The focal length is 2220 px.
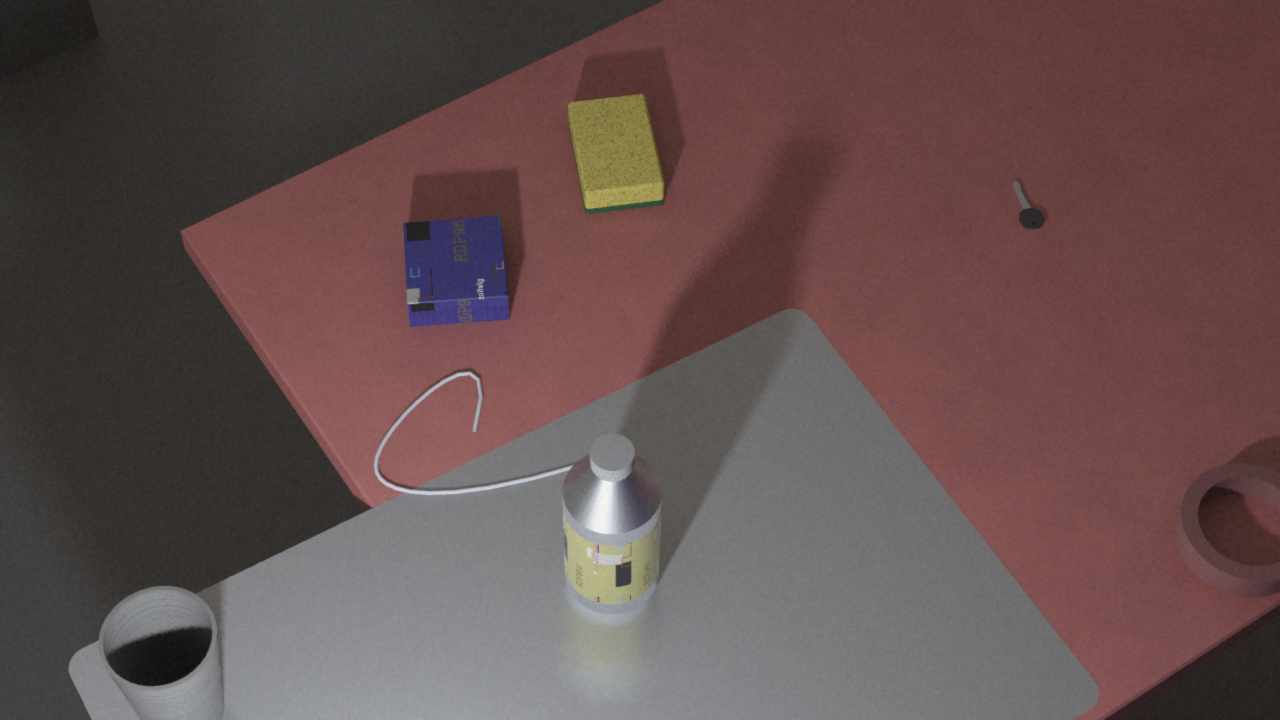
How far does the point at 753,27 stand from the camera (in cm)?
193.9

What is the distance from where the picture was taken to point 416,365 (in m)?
1.729

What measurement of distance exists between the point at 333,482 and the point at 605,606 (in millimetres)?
1173

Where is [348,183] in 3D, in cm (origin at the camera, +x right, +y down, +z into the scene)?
(-24.1, -14.6, 183.3)

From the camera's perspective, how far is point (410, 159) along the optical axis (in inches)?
72.76

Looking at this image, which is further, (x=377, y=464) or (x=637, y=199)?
(x=637, y=199)

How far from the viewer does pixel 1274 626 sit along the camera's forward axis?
2617 mm

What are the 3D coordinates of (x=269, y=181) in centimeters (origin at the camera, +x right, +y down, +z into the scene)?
(-49.9, -24.0, 298.6)

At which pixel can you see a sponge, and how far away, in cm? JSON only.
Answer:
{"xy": [615, 154], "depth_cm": 181.7}

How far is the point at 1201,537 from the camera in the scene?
1621 mm

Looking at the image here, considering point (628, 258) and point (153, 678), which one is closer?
point (153, 678)

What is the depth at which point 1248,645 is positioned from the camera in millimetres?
2602

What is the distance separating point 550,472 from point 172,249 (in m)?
1.382

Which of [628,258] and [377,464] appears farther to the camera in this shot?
[628,258]

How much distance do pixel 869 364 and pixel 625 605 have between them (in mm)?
291

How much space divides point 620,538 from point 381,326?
33.5 centimetres

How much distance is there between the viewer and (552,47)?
313.2cm

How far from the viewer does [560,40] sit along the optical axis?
314.0cm
